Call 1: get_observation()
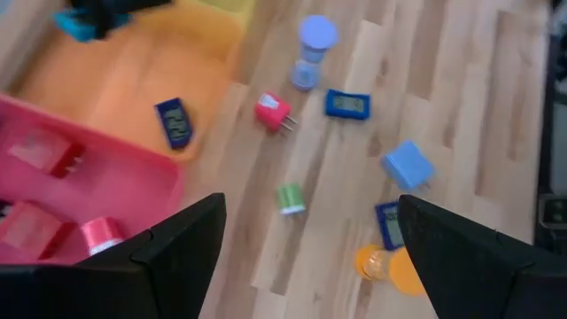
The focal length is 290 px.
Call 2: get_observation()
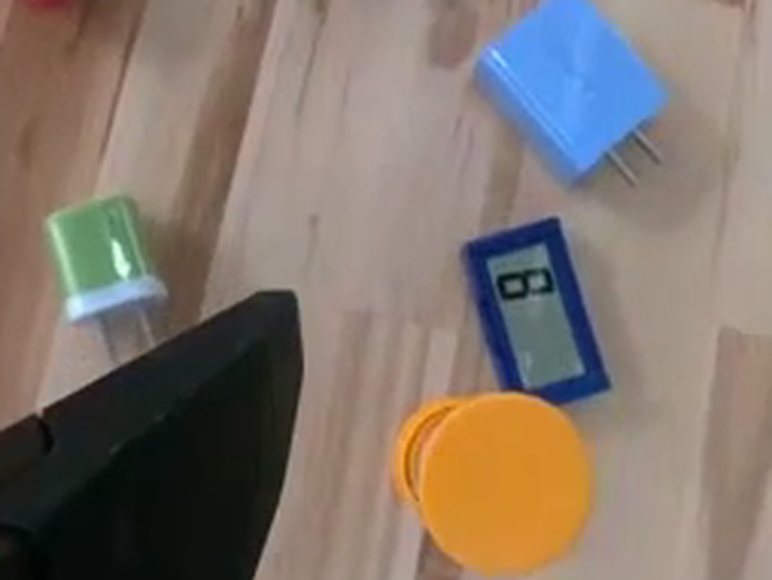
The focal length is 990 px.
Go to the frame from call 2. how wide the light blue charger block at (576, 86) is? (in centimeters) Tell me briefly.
Somewhere near 4.9 centimeters.
